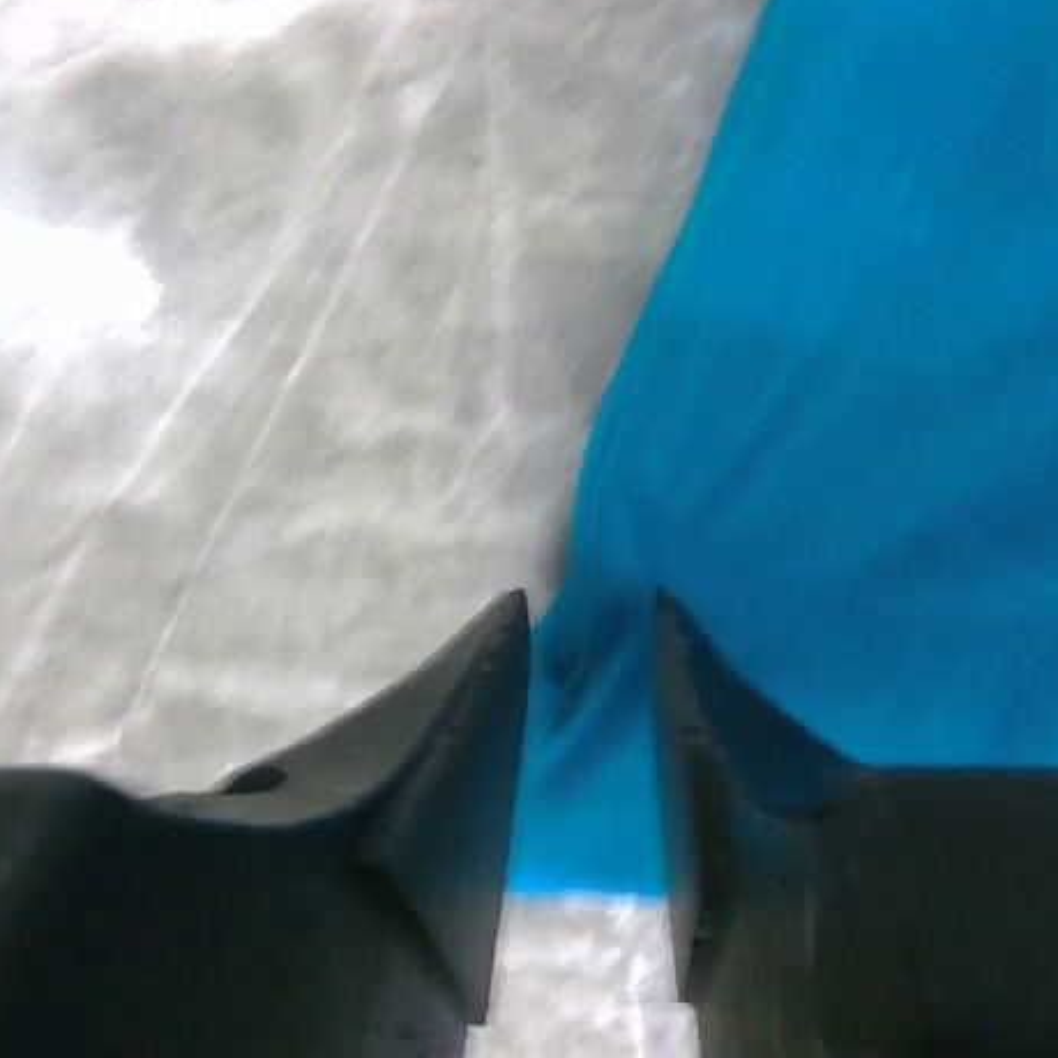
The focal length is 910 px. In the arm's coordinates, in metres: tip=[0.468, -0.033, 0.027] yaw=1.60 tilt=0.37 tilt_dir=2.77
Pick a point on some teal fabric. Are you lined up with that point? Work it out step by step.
Teal fabric: pixel (966, 434)
Where the gripper would land: (584, 593)
Error right in the image ~ 0.061 m
Error up in the image ~ 0.028 m
Image right, in the arm's axes = (cos(yaw), sin(yaw)) = (cos(1.60), sin(1.60)) = (-0.029, 1.000)
Image up, in the arm's axes = (-sin(yaw), cos(yaw)) = (-1.000, -0.029)
Move = error right * image right + error up * image up = 0.061 * (-0.029, 1.000) + 0.028 * (-1.000, -0.029) = (-0.030, 0.060) m
New position = tip + move = (0.468, -0.033) + (-0.030, 0.060) = (0.438, 0.027) m
Distance to move = sqrt((-0.030)**2 + 0.060**2) = 0.067 m
Lined up (within 0.02 m)? 0.067 >= 0.02, so no
